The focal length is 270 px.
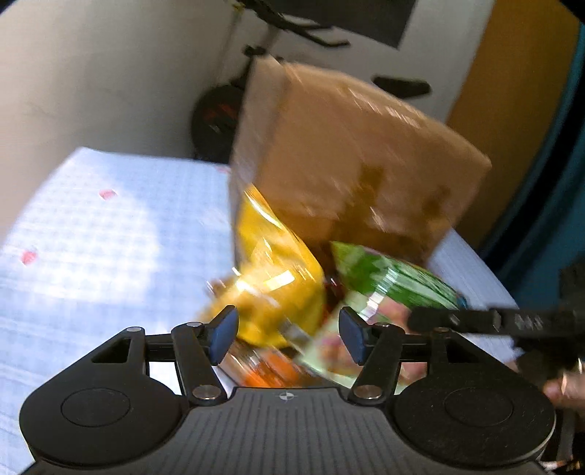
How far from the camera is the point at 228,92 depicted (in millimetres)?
1075

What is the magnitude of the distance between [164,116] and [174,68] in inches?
9.46

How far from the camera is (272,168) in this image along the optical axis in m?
0.217

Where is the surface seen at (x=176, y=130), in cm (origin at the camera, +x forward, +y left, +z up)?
(119.4, 55.5, 57.2)

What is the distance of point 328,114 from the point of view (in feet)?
0.630

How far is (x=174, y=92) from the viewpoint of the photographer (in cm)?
105.7

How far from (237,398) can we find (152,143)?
1333 mm

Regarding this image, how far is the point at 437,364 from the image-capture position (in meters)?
0.067

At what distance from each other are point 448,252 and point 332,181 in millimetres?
447

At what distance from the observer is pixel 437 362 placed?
0.223 ft

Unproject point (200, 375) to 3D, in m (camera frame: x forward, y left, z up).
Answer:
(0.066, 0.023, -0.035)

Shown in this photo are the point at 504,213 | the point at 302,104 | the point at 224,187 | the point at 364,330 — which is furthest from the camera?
the point at 504,213

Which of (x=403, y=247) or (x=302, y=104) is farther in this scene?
(x=403, y=247)

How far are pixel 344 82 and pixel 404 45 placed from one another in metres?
1.311

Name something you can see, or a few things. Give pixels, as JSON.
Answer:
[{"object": "pale blue checked cloth", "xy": [91, 227]}]

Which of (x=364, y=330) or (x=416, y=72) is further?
(x=416, y=72)

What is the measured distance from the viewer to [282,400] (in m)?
0.056

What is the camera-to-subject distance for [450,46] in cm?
91.0
